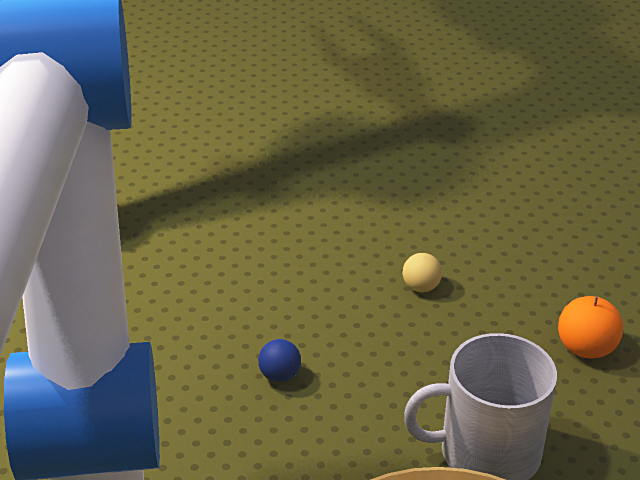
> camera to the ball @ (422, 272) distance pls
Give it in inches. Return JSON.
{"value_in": 44.7}
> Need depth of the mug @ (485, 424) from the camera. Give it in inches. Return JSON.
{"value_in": 36.2}
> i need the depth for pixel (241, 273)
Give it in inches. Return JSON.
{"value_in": 46.6}
